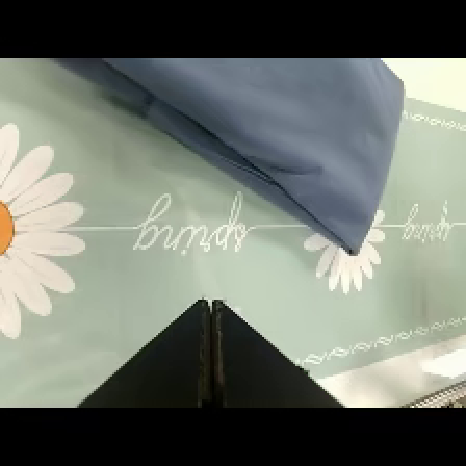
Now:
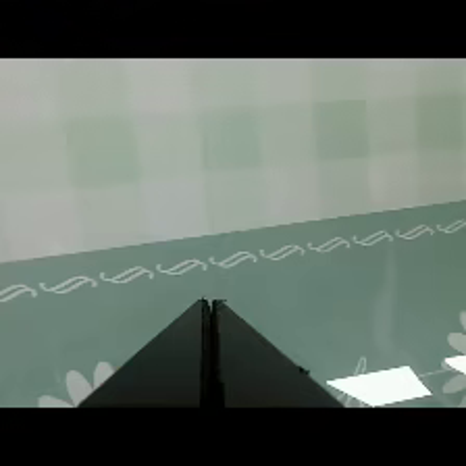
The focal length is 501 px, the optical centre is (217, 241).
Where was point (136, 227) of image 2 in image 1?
out of view
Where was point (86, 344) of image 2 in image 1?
out of view
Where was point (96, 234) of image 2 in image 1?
out of view
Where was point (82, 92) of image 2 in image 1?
out of view
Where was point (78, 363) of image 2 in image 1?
out of view
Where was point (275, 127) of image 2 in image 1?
out of view
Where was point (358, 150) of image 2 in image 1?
out of view
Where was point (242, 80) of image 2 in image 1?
out of view
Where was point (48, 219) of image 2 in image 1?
out of view
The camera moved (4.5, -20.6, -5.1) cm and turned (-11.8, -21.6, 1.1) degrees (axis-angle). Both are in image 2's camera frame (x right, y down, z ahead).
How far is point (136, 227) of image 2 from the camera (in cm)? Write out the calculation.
Same point in image 1: out of view, so can't triangulate
Depth by eye: about 31.8 cm
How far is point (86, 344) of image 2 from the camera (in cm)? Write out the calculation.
Same point in image 1: out of view, so can't triangulate
Depth by eye: about 31.8 cm
